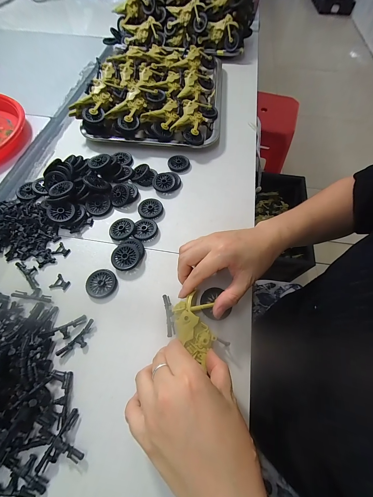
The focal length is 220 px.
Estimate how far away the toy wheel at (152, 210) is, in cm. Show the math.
Edge pixels: (137, 209), (163, 209)
Real span ≈ 4.1 cm
Span in pixels = 163 − 137 = 26 px
Distance from the camera = focal length × real span ÷ span in pixels = 220 × 4.1 ÷ 26 = 34.7 cm
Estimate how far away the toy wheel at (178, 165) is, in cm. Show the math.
Edge pixels: (167, 164), (190, 164)
Real span ≈ 4.1 cm
Span in pixels = 190 − 167 = 23 px
Distance from the camera = focal length × real span ÷ span in pixels = 220 × 4.1 ÷ 23 = 39.2 cm
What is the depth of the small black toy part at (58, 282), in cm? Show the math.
Edge pixels: (61, 274), (50, 288)
Real span ≈ 2.4 cm
Span in pixels = √((61 − 50)² + (288 − 274)²) = 18 px
Distance from the camera = focal length × real span ÷ span in pixels = 220 × 2.4 ÷ 18 = 29.3 cm
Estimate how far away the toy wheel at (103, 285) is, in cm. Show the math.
Edge pixels: (85, 284), (117, 284)
Real span ≈ 4.2 cm
Span in pixels = 117 − 85 = 32 px
Distance from the camera = focal length × real span ÷ span in pixels = 220 × 4.2 ÷ 32 = 28.9 cm
